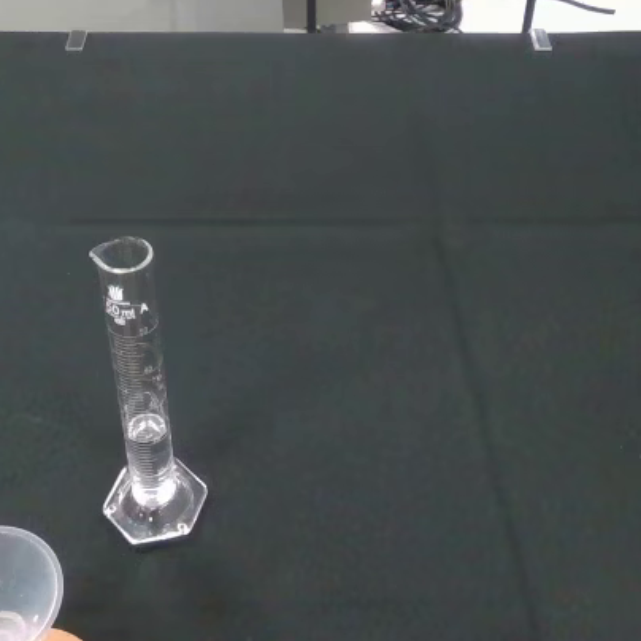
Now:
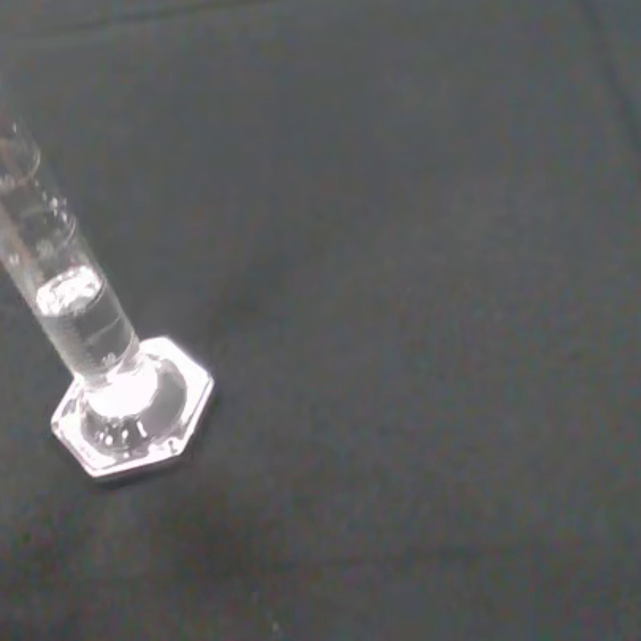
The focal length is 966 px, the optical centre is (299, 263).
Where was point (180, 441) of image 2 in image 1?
[187, 526]
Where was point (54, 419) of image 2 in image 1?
[105, 505]
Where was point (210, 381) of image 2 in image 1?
[206, 488]
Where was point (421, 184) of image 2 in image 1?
[337, 374]
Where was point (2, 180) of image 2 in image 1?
[147, 368]
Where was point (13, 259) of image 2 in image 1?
[128, 408]
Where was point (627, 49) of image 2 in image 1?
[465, 302]
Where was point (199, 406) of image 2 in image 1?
[199, 504]
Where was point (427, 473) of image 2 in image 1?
[338, 556]
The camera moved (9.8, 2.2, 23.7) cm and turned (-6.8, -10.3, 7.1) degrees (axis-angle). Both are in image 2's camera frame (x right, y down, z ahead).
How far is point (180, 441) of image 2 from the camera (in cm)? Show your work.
In image 1: (187, 526)
Lens distortion: small
Without the rotation = (187, 526) rotated by (6.8, 10.3, -7.1) degrees = (387, 407)
Parallax in x = 387 - 180 = 207 px
Pixels from centre = 387 - 299 = 88 px
Depth = (focal length * move right - pixels from centre * move ahead) / parallax = (966 * 9.8 - 88 * 23.7) / 207 = (9466.8 - 2085.6) / 207 = 7381.2 / 207 = 35.7 cm
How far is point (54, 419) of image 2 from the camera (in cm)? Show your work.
In image 1: (105, 505)
Lens distortion: small
Without the rotation = (105, 505) rotated by (6.8, 10.3, -7.1) degrees = (306, 394)
Parallax in x = 306 - 54 = 252 px
Pixels from centre = 306 - 299 = 7 px
Depth = (focal length * move right - pixels from centre * move ahead) / parallax = (966 * 9.8 - 7 * 23.7) / 252 = (9466.8 - 165.9) / 252 = 9300.9 / 252 = 36.9 cm
